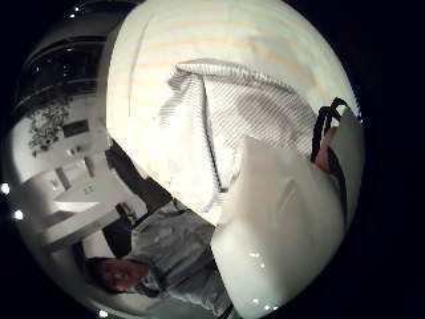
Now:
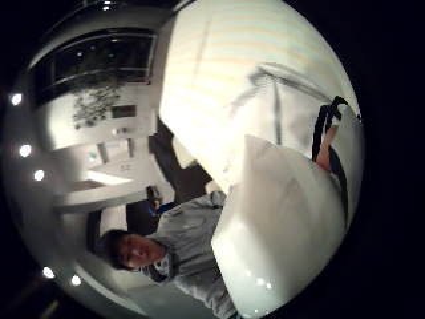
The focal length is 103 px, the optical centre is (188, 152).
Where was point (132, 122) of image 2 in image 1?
[85, 139]
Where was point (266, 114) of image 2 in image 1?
[194, 118]
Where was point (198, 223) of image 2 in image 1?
[168, 233]
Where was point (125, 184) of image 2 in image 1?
[94, 207]
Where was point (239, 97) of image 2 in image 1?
[165, 104]
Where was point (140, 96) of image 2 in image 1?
[89, 109]
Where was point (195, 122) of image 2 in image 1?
[136, 134]
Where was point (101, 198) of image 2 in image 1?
[77, 228]
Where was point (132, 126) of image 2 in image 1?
[86, 143]
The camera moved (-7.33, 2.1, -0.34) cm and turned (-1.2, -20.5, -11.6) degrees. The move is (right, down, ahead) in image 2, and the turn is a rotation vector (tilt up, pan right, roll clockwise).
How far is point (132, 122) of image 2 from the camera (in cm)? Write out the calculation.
In image 1: (85, 139)
Lens distortion: too large to triangulate
Depth by eye ≈ 267.4 cm
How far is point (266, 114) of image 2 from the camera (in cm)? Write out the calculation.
In image 1: (194, 118)
Lens distortion: too large to triangulate
Depth by eye ≈ 17.7 cm
